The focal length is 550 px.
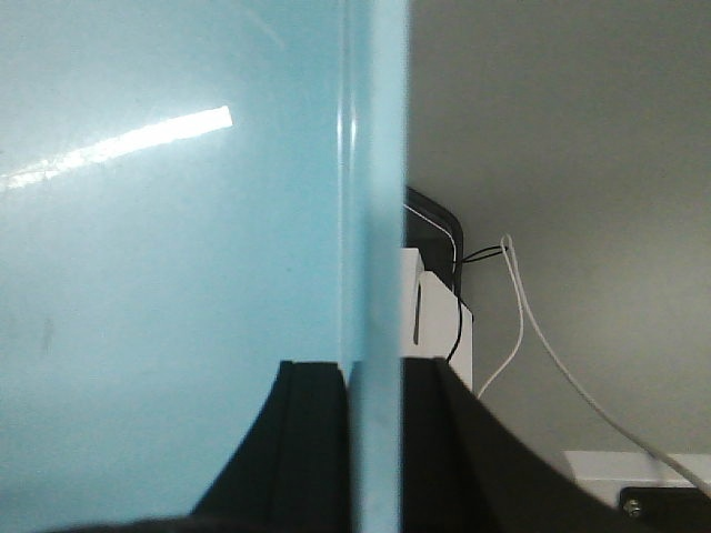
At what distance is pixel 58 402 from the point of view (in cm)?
17.8

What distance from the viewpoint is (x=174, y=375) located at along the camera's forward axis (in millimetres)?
177

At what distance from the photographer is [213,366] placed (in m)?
0.180

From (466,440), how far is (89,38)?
0.157 metres

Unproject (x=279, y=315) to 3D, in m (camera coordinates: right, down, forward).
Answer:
(-0.025, 0.022, 0.181)

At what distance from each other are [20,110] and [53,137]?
14 millimetres

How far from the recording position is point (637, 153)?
984 millimetres

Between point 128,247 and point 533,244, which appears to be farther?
point 533,244

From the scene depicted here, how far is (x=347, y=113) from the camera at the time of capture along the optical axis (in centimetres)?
17.4

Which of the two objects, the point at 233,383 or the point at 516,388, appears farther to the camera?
the point at 516,388

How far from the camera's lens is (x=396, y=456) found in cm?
8.5

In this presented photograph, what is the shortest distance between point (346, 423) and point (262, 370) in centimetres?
9.6

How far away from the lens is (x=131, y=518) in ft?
0.597

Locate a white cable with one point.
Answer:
(521, 322)

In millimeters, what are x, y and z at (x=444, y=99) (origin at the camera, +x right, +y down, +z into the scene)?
(174, -288, 1058)

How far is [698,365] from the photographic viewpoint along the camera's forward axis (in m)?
0.998

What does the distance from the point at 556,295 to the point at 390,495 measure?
995 mm
